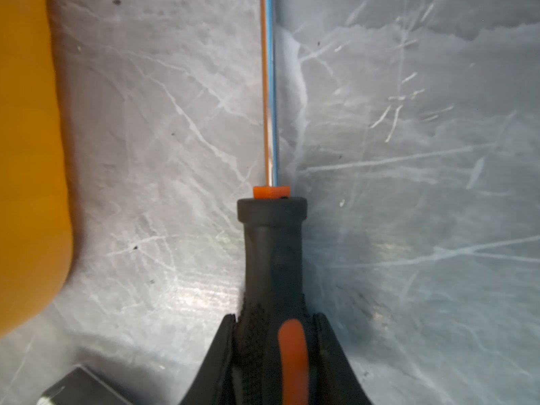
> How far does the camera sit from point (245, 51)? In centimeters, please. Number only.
8.9
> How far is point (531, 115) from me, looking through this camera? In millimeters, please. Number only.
74
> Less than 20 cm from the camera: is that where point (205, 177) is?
Yes
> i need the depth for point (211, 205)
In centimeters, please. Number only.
10.1
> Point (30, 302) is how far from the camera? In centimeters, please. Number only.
9.6
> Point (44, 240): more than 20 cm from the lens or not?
No
